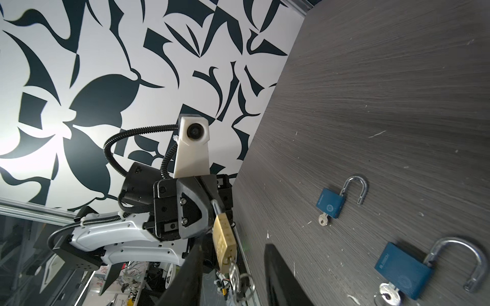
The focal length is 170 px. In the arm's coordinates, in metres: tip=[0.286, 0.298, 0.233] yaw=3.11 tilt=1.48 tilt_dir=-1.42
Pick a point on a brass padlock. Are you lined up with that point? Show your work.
Brass padlock: at (223, 238)
Going straight down, the gripper lands at: (438, 305)
Error right in the image ≈ -0.022 m
Error up in the image ≈ 0.018 m
Image right, in the arm's axes = (cos(yaw), sin(yaw)) = (cos(3.11), sin(3.11)) = (-1.000, 0.032)
Image up, in the arm's axes = (-sin(yaw), cos(yaw)) = (-0.032, -1.000)
Move = error right × image right + error up × image up = -0.022 × (-1.000, 0.032) + 0.018 × (-0.032, -1.000) = (0.021, -0.019) m
Target = tip + move = (0.286, 0.298) + (0.021, -0.019) = (0.307, 0.279) m
Distance to move = √(0.021² + (-0.019)²) = 0.028 m
Lined up (within 0.02 m)? 0.028 ≥ 0.02, so no
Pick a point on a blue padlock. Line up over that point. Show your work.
Blue padlock: at (329, 204)
Going straight down, the gripper lands at: (438, 305)
Error right in the image ≈ -0.042 m
Error up in the image ≈ 0.127 m
Image right, in the arm's axes = (cos(yaw), sin(yaw)) = (cos(3.11), sin(3.11)) = (-1.000, 0.032)
Image up, in the arm's axes = (-sin(yaw), cos(yaw)) = (-0.032, -1.000)
Move = error right × image right + error up × image up = -0.042 × (-1.000, 0.032) + 0.127 × (-0.032, -1.000) = (0.038, -0.128) m
Target = tip + move = (0.286, 0.298) + (0.038, -0.128) = (0.324, 0.170) m
Distance to move = √(0.038² + (-0.128)²) = 0.134 m
Already lined up (within 0.02 m)? 0.134 ≥ 0.02, so no
